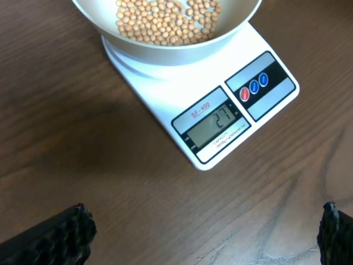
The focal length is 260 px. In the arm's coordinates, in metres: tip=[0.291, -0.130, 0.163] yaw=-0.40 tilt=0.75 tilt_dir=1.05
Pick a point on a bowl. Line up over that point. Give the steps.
Bowl: at (167, 54)
Spot straight below the gripper: (186, 212)
Gap right in the image: about -0.023 m
Gap up in the image: about 0.122 m
Image right, in the arm's axes = (cos(yaw), sin(yaw)) = (cos(-0.40), sin(-0.40)) = (0.921, -0.389)
Image up, in the arm's axes = (-sin(yaw), cos(yaw)) = (0.389, 0.921)
Move = gap right * image right + gap up * image up = -0.023 * (0.921, -0.389) + 0.122 * (0.389, 0.921) = (0.026, 0.121) m
Goal = tip + move = (0.291, -0.130) + (0.026, 0.121) = (0.317, -0.009) m
Distance to move = sqrt(0.026^2 + 0.121^2) = 0.124 m
Lined up before moving (within 0.02 m)? 0.124 >= 0.02, so no
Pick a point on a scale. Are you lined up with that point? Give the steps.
Scale: at (191, 86)
Spot straight below the gripper: (186, 212)
Gap right in the image: about -0.001 m
Gap up in the image: about 0.128 m
Image right, in the arm's axes = (cos(yaw), sin(yaw)) = (cos(-0.40), sin(-0.40)) = (0.921, -0.389)
Image up, in the arm's axes = (-sin(yaw), cos(yaw)) = (0.389, 0.921)
Move = gap right * image right + gap up * image up = -0.001 * (0.921, -0.389) + 0.128 * (0.389, 0.921) = (0.049, 0.118) m
Goal = tip + move = (0.291, -0.130) + (0.049, 0.118) = (0.340, -0.012) m
Distance to move = sqrt(0.049^2 + 0.118^2) = 0.128 m
Lined up (within 0.02 m)? 0.128 >= 0.02, so no
